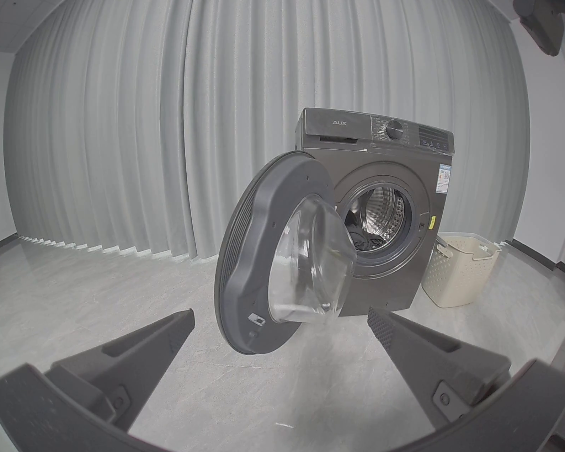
Let me know the depth of the machine at <376, 209>. Give it in centimeters. Leave out the unit.
=> 88.9
Under 30 cm from the camera, point <332, 177>?
=> Nope
Quick check: how far is point <332, 177> from point <213, 336> in centimeters? Leave out the unit.
=> 78.0
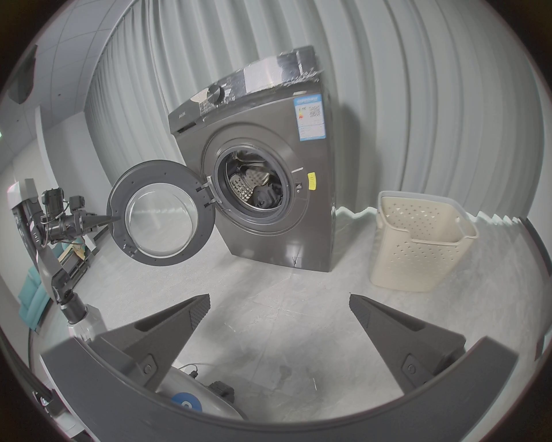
Let me know the depth of point <295, 181>. Give it in centimeters. Leave out the unit.
=> 46.5
Under 200 cm from the camera, point <368, 168>?
=> Yep
Quick check: how far is point <352, 344> from point <368, 168> in centimeters? Leave out the unit.
=> 92.6
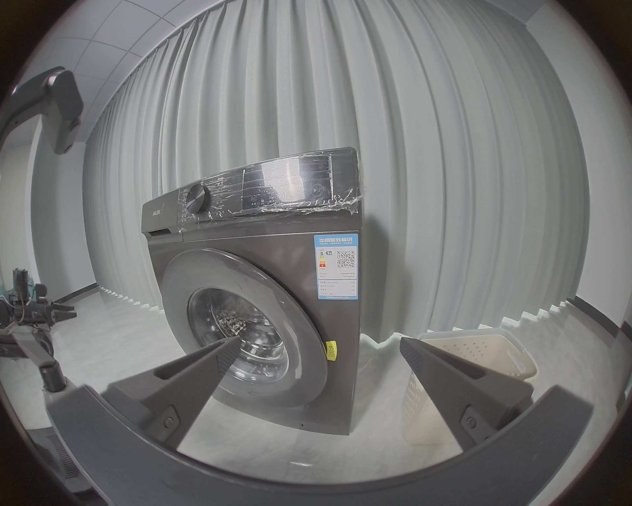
Let me know the depth of the machine at <264, 277>. Give it in centimeters. Leave out the unit.
=> 28.6
Under 70 cm from the camera, point <217, 251>?
=> Yep
Quick check: how far is the machine at <264, 277> from point <217, 251> in centimeters? Leave out the unit.
=> 11.1
